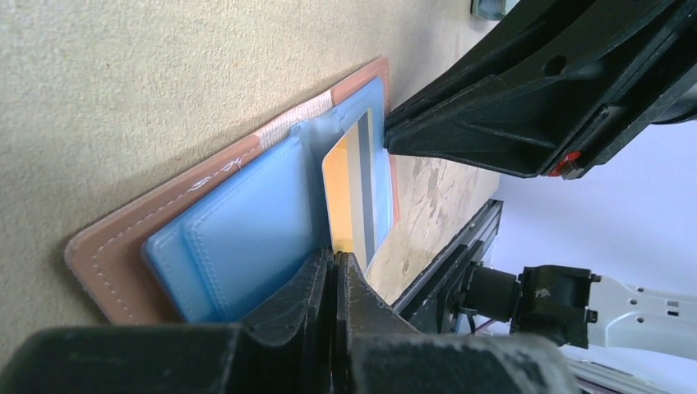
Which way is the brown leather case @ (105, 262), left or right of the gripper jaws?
Left.
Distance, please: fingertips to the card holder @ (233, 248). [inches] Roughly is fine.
Roughly 2 in.
